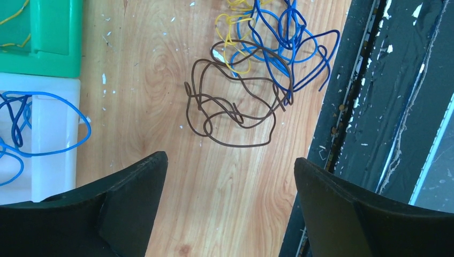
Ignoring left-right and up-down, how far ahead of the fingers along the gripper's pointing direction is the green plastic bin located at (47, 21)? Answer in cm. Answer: Roughly 6.5 cm.
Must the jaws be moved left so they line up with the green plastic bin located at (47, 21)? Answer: Yes.
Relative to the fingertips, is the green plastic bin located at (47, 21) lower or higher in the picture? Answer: Higher.
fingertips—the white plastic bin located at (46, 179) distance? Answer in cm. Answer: Roughly 14.3 cm.
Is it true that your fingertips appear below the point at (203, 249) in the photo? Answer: No.
